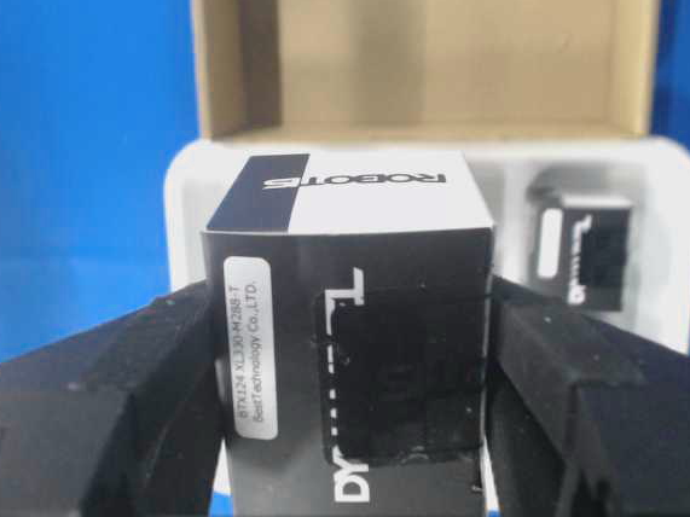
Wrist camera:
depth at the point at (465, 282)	12 cm
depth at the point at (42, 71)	47 cm
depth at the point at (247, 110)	47 cm
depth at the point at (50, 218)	49 cm
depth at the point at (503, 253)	47 cm
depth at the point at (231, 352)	13 cm
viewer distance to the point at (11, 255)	50 cm
